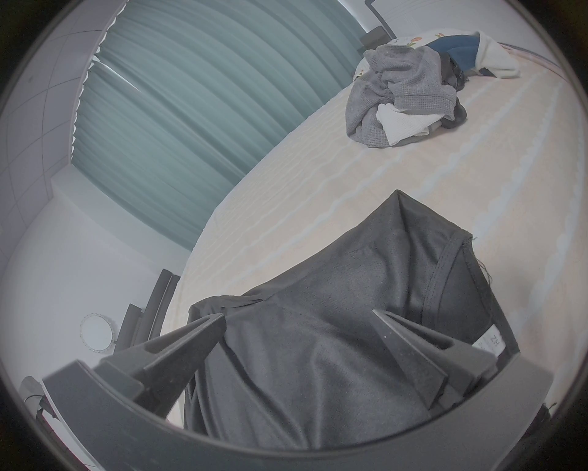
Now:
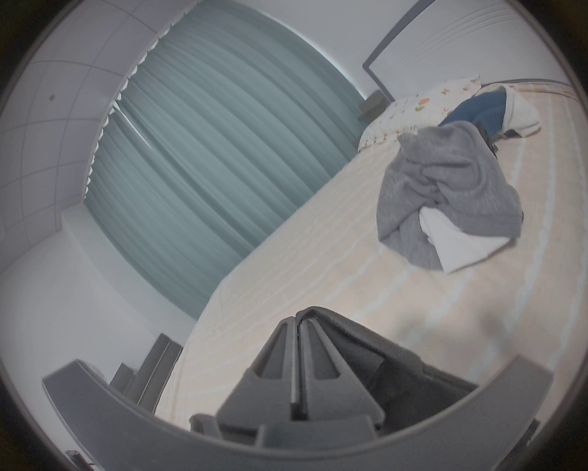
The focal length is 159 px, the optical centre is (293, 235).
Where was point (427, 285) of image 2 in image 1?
[376, 156]
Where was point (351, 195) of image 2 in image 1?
[336, 114]
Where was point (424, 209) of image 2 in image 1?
[380, 105]
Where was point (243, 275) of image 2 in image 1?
[236, 195]
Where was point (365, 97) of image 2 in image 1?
[366, 31]
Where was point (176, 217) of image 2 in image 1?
[167, 153]
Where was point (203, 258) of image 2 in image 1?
[197, 190]
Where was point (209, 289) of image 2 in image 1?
[204, 221]
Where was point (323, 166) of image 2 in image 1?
[317, 95]
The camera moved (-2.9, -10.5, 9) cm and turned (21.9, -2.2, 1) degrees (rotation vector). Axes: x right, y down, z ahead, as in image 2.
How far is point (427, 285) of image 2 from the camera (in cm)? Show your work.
Same point in image 1: (376, 156)
Lens distortion: too large to triangulate
Estimated depth ≈ 16.5 cm
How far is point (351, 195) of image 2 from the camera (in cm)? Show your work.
Same point in image 1: (336, 114)
Lens distortion: too large to triangulate
Estimated depth ≈ 56.6 cm
